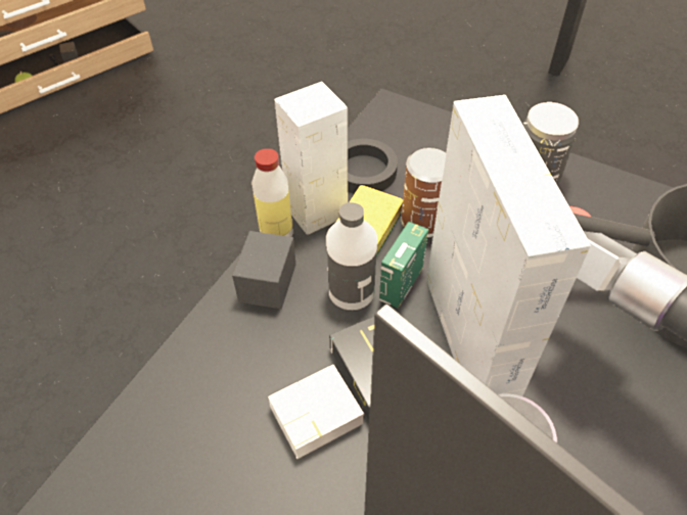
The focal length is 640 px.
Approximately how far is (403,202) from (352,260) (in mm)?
182

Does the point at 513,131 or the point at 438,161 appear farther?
the point at 438,161

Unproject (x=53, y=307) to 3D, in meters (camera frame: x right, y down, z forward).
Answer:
(-0.736, 0.126, 1.663)

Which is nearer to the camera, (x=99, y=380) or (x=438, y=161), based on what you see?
(x=438, y=161)

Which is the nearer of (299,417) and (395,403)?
(395,403)

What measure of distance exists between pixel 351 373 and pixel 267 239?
220 mm

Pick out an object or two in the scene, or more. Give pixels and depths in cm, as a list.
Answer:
- box (500, 246): 59.0 cm

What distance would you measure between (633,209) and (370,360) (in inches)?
19.73

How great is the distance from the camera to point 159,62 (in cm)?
232.7

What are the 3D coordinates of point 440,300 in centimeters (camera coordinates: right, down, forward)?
(12.7, 5.7, 83.9)

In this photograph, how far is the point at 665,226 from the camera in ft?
2.977

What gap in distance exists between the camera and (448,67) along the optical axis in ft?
7.562

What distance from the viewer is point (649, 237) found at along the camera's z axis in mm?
794

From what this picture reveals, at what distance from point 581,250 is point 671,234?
478mm

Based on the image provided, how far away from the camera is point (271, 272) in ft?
2.725

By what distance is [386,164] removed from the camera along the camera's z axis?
1.033 metres

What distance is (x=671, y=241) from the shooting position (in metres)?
0.931

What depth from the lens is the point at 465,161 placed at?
25.61 inches
